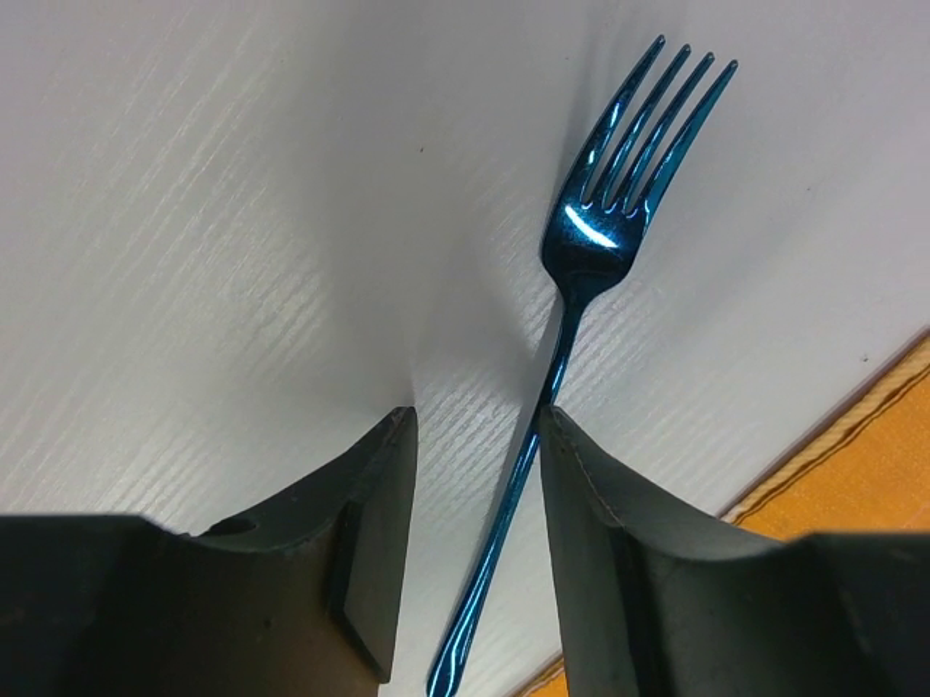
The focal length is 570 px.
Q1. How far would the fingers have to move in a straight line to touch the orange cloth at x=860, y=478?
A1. 12.6 cm.

